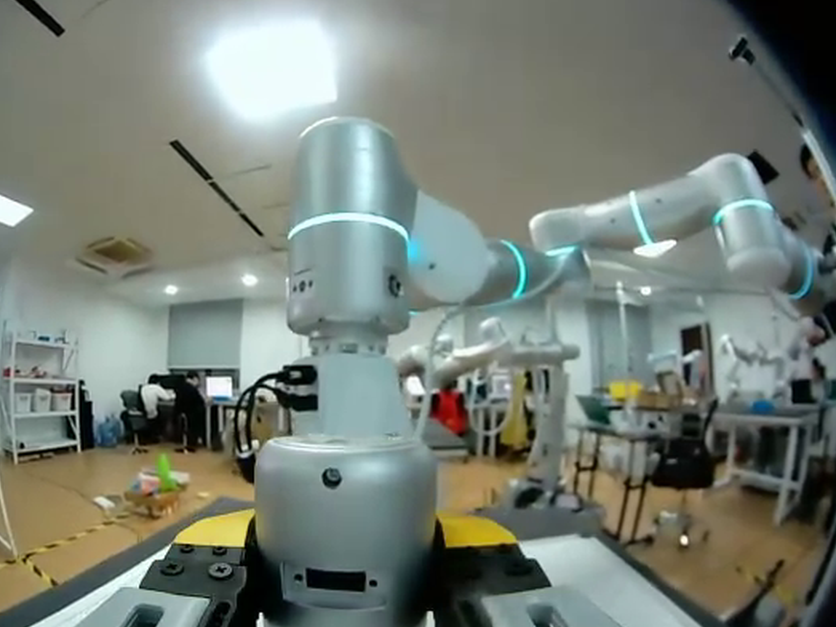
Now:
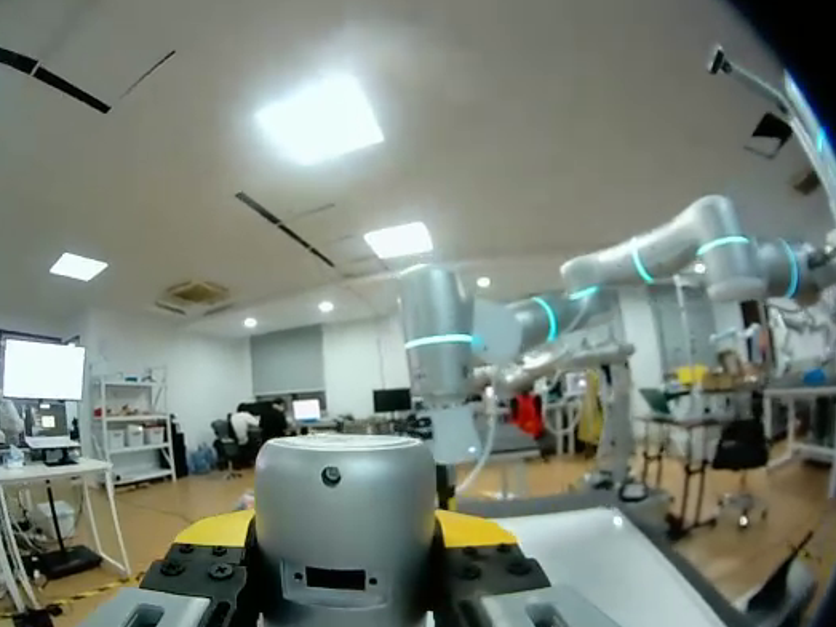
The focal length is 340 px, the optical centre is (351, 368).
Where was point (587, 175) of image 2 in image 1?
[548, 175]
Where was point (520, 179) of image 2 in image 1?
[475, 168]
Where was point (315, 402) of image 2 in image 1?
[228, 380]
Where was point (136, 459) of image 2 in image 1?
[41, 426]
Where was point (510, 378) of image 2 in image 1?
[440, 366]
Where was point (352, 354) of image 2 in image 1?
[271, 333]
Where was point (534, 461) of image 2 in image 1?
[455, 461]
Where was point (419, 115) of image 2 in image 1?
[381, 80]
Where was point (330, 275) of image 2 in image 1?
[257, 246]
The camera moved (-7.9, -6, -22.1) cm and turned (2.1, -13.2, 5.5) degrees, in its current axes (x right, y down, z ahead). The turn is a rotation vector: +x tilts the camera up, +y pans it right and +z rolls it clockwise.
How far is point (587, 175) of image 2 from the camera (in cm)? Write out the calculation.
Match in image 1: (548, 175)
Lens distortion: too large to triangulate
Estimated depth: about 194.2 cm
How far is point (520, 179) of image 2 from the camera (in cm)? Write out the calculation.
Match in image 1: (475, 168)
Lens distortion: too large to triangulate
Estimated depth: about 218.4 cm
